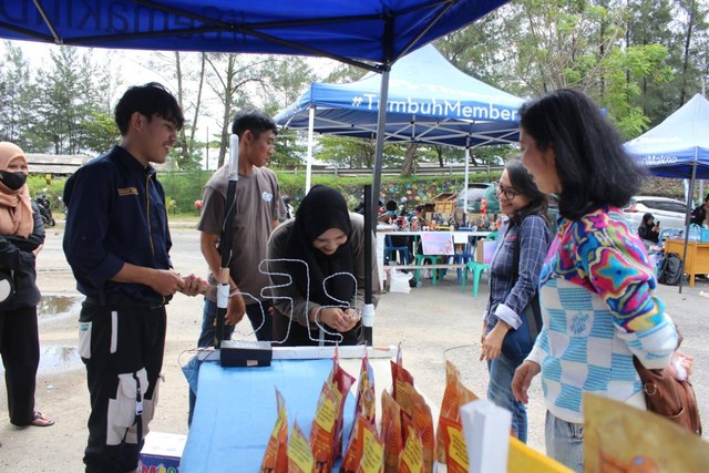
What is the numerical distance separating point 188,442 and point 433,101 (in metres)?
6.58

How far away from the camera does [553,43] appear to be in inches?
774

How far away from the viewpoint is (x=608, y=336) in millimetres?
1287

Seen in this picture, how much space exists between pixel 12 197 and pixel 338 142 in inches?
1006

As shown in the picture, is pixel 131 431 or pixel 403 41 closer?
pixel 131 431

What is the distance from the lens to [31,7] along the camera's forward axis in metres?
2.36

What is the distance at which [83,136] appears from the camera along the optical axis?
44.7m

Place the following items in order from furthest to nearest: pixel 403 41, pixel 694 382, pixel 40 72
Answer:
pixel 40 72, pixel 694 382, pixel 403 41

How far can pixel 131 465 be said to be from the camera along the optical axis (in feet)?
6.72

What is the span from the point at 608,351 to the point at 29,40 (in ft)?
9.81

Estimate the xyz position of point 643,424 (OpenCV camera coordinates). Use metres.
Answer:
(0.30, 0.20, 0.52)

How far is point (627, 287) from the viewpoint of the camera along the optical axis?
119 centimetres

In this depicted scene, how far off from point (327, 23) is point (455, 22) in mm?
682

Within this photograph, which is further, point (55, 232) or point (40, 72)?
point (40, 72)

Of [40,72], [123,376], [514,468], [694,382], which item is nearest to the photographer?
[514,468]

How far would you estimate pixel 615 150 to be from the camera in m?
1.34

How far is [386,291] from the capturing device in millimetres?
7516

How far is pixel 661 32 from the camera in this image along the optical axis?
108 ft

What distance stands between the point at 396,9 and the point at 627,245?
69.9 inches

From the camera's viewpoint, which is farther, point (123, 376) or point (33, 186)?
point (33, 186)

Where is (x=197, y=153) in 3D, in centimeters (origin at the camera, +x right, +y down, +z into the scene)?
(-1136, -602, 3641)

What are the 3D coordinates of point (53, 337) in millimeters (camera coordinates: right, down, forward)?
(-2994, 1004, 5000)

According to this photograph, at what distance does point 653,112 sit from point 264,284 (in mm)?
34799
